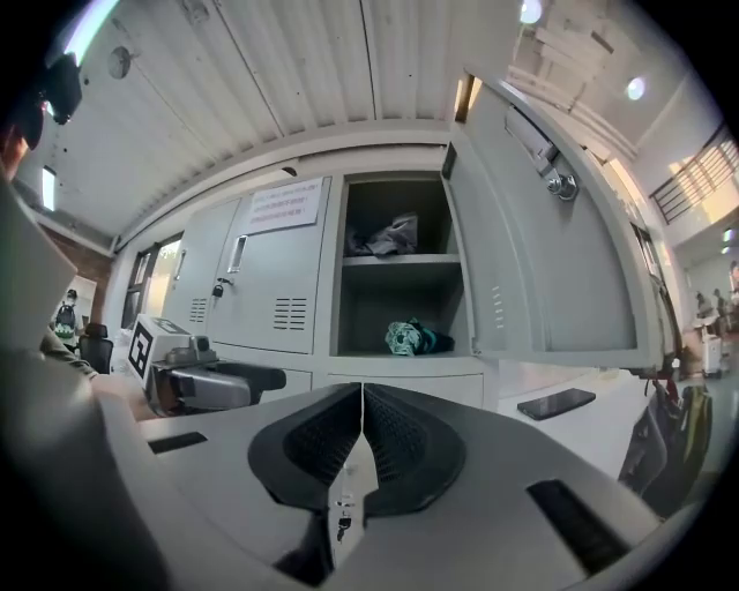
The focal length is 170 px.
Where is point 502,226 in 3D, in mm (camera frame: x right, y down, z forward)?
(174, -89, 185)

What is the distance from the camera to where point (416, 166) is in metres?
0.38

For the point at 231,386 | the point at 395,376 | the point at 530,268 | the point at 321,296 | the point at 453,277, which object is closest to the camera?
the point at 231,386

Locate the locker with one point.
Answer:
(398, 290)

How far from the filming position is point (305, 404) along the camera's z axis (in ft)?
0.25

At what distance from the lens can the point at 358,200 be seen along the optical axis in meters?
0.45

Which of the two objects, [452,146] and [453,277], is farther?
[453,277]

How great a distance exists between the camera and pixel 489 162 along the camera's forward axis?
18.4 centimetres

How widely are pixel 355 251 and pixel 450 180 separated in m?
0.28

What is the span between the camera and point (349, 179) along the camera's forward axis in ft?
1.32

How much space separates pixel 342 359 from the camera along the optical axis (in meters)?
0.28

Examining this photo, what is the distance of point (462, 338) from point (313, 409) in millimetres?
414

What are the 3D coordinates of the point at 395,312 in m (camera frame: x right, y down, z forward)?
(0.107, 0.067, 0.673)

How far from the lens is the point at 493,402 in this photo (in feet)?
0.77

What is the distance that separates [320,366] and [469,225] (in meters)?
0.37

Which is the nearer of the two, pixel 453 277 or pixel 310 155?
pixel 453 277

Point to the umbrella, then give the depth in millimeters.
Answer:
(415, 338), 364 millimeters

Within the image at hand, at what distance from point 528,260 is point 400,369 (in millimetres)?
234

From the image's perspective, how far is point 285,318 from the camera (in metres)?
0.31
